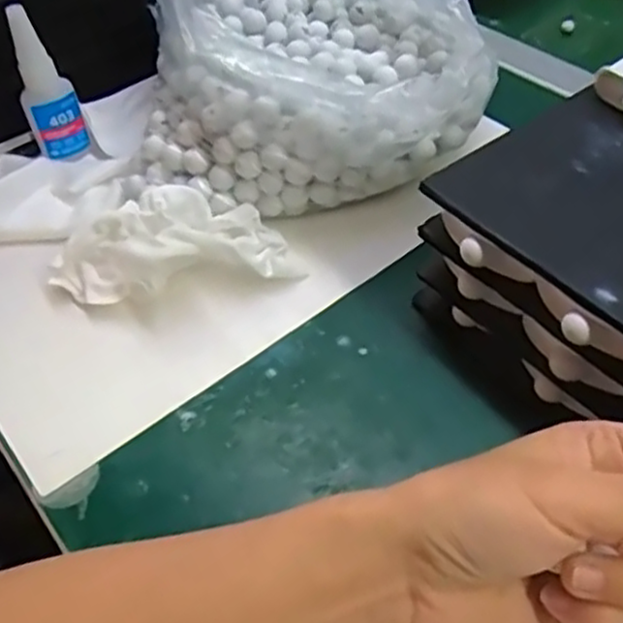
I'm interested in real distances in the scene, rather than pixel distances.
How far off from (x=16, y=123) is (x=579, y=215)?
395 mm

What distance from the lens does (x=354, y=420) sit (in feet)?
1.173

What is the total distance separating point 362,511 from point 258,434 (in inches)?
4.61

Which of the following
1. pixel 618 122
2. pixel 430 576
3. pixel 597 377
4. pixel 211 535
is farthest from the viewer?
pixel 618 122

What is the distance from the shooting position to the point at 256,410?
1.206ft

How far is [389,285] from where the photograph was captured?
424 millimetres

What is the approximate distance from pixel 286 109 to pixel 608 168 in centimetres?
18.1

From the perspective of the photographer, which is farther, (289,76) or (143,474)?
(289,76)

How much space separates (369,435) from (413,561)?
0.116 m

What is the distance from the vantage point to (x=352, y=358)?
0.384m

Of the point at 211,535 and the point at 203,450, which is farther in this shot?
the point at 203,450

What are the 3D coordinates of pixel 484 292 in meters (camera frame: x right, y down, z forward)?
(0.088, -0.010, 0.359)

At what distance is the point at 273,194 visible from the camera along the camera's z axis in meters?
0.436

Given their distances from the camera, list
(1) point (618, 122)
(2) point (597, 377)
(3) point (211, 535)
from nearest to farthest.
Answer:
(3) point (211, 535) < (2) point (597, 377) < (1) point (618, 122)

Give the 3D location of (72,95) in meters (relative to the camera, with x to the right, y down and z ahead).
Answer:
(-0.163, -0.148, 0.489)

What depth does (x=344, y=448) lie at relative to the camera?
350 mm

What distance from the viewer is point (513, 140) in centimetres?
36.2

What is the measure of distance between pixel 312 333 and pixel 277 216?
9.1 cm

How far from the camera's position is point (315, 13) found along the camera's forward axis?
19.80 inches

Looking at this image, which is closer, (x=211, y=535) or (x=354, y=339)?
(x=211, y=535)

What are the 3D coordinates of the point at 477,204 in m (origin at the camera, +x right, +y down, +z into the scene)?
(0.076, -0.049, 0.324)

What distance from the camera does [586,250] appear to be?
1.007ft
